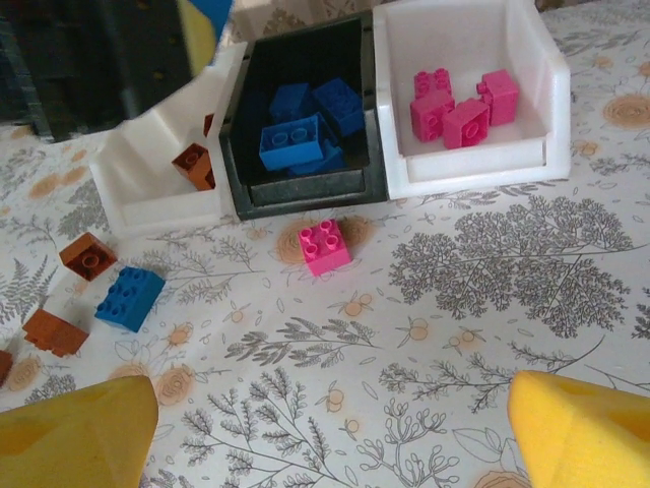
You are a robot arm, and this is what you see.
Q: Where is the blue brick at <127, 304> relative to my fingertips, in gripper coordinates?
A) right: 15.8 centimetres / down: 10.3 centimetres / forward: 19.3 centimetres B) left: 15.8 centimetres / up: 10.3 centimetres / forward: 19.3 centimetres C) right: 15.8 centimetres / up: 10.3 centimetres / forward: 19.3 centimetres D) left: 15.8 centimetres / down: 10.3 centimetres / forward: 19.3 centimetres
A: D
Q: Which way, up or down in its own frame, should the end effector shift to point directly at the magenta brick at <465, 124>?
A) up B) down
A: A
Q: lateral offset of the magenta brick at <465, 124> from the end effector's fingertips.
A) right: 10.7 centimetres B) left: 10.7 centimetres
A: A
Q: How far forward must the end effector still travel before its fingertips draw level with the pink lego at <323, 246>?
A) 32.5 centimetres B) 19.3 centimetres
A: B
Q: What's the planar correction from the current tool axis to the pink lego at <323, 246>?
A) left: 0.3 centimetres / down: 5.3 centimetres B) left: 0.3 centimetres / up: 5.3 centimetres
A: A
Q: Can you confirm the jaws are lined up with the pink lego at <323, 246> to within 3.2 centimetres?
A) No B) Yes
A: A
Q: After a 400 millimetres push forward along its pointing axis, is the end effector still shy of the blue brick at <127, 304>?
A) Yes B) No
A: B
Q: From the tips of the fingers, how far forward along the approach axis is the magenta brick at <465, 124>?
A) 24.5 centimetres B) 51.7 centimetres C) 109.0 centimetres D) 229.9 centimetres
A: A
